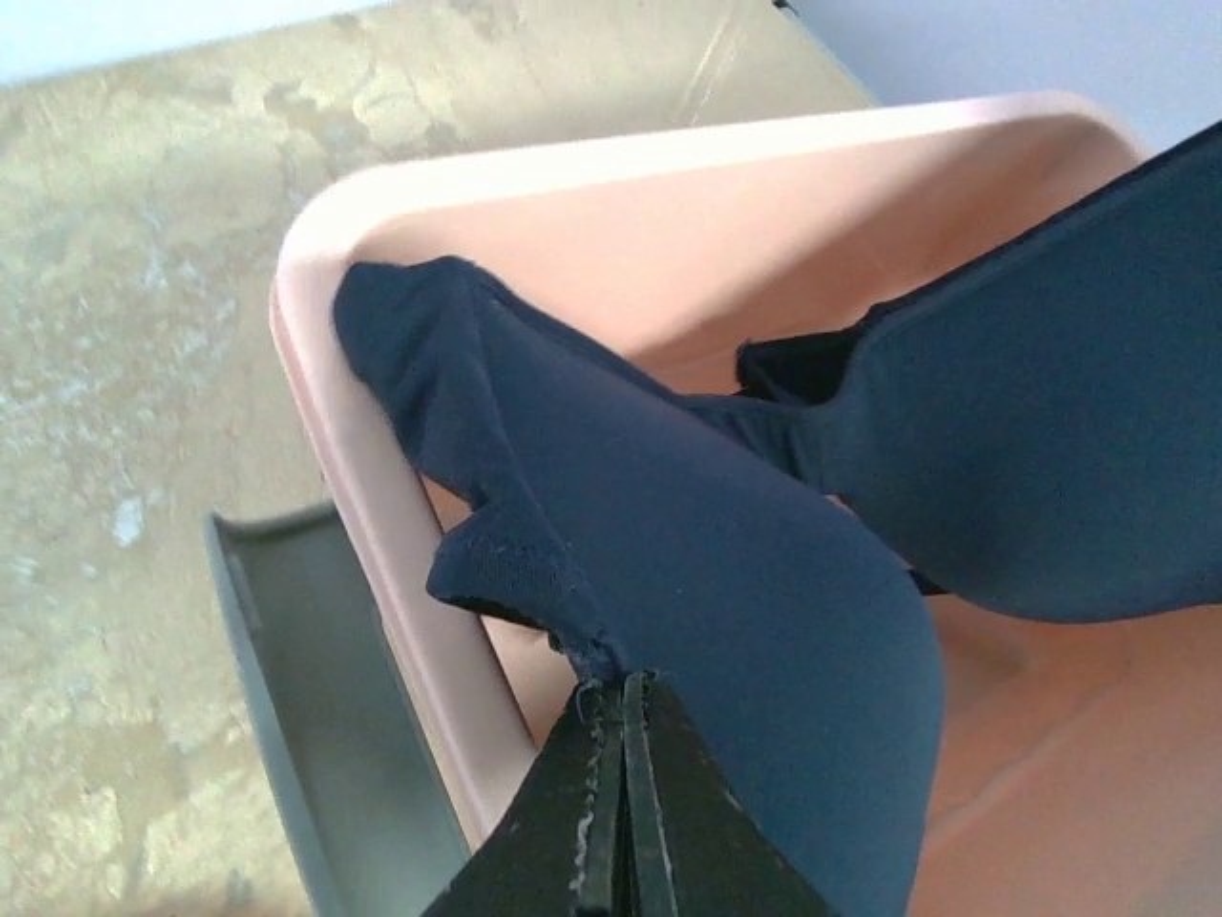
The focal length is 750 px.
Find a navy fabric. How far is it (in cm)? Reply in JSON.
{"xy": [1016, 419], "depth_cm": 20.2}
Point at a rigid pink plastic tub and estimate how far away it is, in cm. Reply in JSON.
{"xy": [680, 243], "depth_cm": 20.6}
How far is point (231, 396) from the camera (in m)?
0.268
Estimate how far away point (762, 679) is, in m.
0.130
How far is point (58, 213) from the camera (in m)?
0.277
